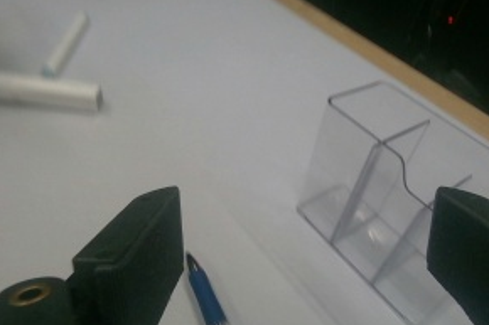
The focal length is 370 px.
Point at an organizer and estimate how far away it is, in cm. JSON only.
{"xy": [407, 211], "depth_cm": 20.5}
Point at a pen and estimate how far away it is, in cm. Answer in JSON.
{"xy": [214, 320], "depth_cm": 20.9}
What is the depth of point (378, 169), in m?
0.212
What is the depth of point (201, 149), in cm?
32.8
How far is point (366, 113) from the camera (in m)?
0.254
